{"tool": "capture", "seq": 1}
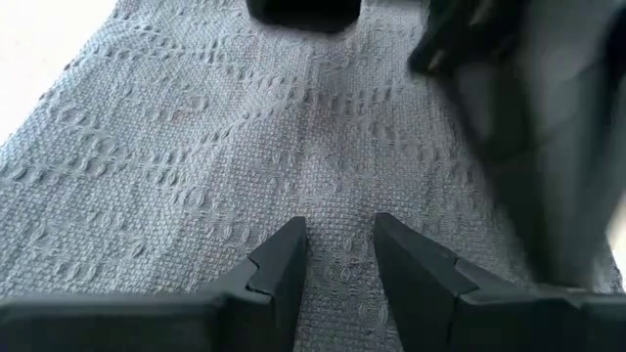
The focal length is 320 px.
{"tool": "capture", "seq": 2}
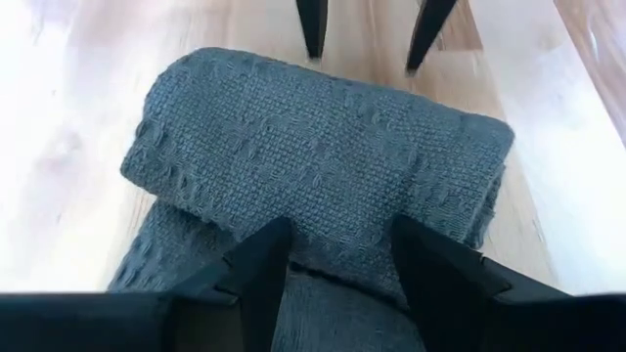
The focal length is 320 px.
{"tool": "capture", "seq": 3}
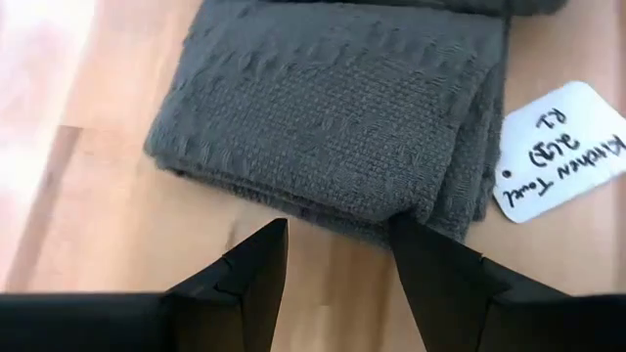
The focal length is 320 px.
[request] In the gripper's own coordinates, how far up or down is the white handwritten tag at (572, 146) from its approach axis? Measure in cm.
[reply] 2.8 cm up
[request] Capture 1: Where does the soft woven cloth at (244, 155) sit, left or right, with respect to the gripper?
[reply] Left
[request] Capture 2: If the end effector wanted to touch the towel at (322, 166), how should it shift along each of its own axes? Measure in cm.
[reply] 0.8 cm left, 2.2 cm up, 0.9 cm forward
